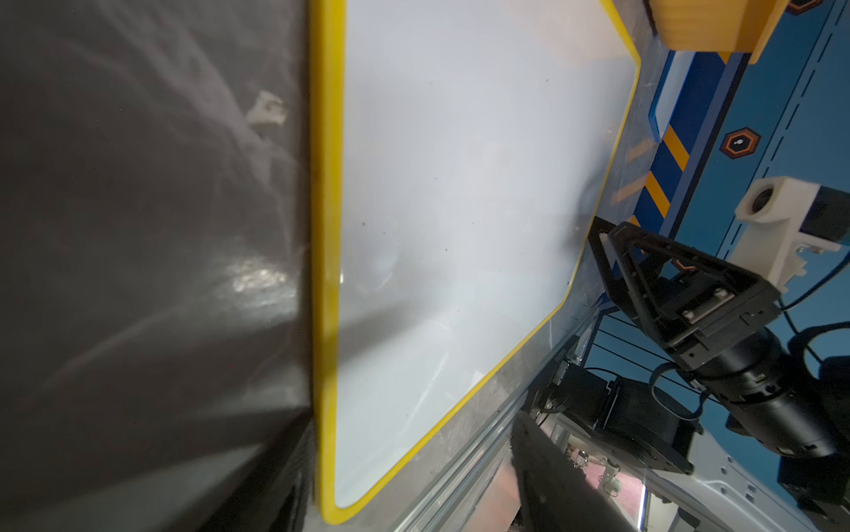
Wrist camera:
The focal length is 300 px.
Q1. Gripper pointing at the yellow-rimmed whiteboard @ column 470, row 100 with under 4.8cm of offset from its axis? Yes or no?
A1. No.

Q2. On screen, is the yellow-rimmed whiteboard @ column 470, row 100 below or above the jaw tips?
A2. Above.

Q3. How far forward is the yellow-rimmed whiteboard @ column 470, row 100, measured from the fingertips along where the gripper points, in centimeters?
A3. 4.3

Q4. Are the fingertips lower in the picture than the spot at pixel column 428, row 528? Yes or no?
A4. No.

